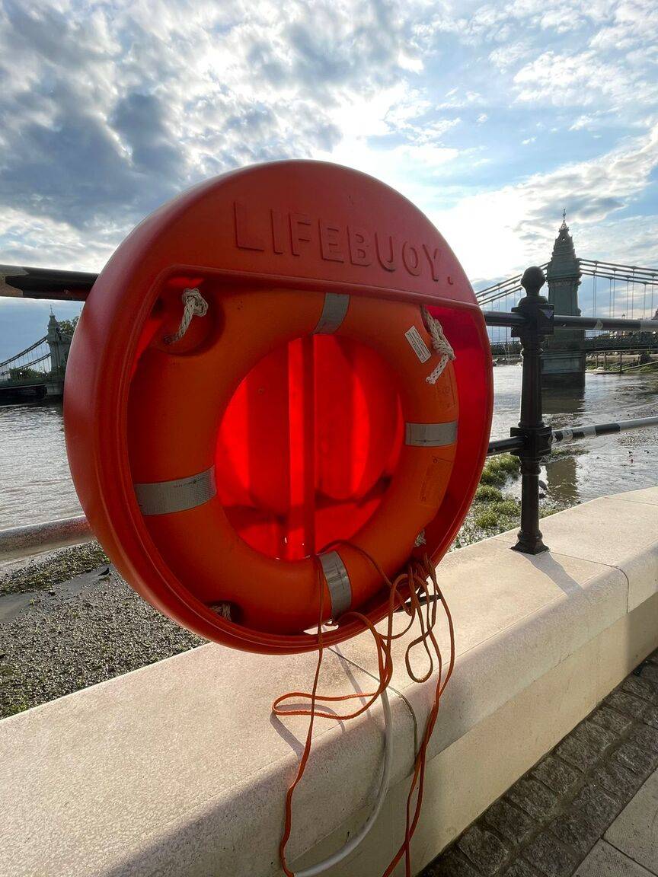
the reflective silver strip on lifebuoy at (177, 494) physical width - 0.05 m
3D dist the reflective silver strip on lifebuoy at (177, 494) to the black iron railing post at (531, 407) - 1.34 m
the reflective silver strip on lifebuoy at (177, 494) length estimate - 0.14 m
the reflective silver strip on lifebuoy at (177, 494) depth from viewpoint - 1.10 m
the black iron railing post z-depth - 2.08 m
